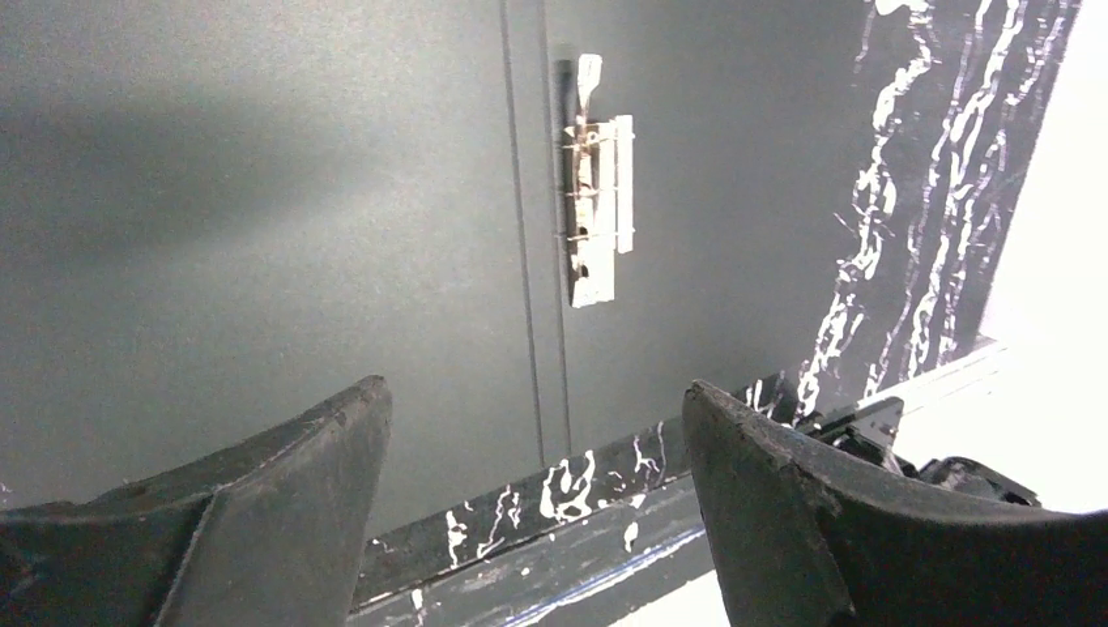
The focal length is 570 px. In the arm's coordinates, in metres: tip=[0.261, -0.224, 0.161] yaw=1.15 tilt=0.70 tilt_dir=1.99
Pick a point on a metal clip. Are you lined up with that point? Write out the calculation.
Metal clip: at (597, 144)
Where the gripper would land, going straight down: (388, 259)
Offset right in the picture ≈ 0.106 m
Offset up in the picture ≈ 0.049 m
Picture right, in the arm's axes = (cos(yaw), sin(yaw)) = (cos(1.15), sin(1.15)) = (0.408, 0.913)
Picture up, in the arm's axes = (-sin(yaw), cos(yaw)) = (-0.913, 0.408)
Move = offset right × picture right + offset up × picture up = 0.106 × (0.408, 0.913) + 0.049 × (-0.913, 0.408) = (-0.001, 0.117) m
Goal = tip + move = (0.261, -0.224) + (-0.001, 0.117) = (0.260, -0.107) m
Length of the move = √((-0.001)² + 0.117²) = 0.117 m
Lined up (within 0.02 m)? 0.117 ≥ 0.02, so no
